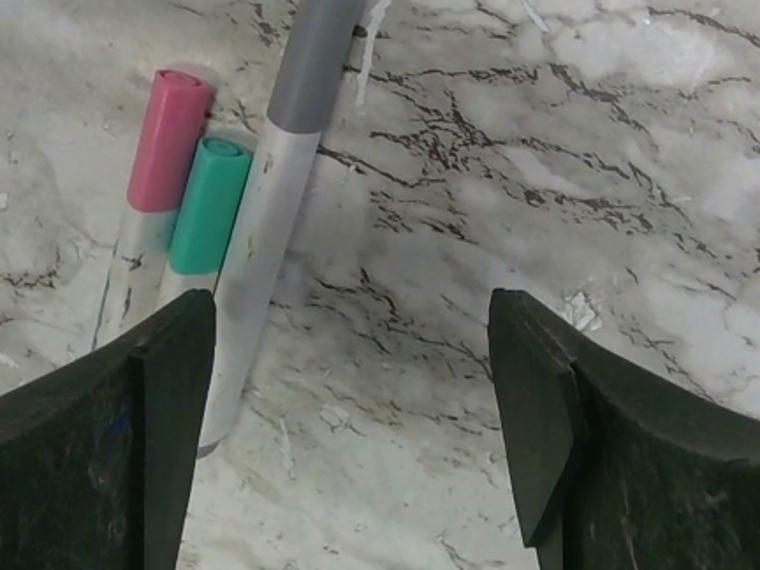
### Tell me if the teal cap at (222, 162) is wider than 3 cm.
No.

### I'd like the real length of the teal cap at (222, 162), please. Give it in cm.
3.2 cm.

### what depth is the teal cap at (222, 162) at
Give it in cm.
15.3 cm.

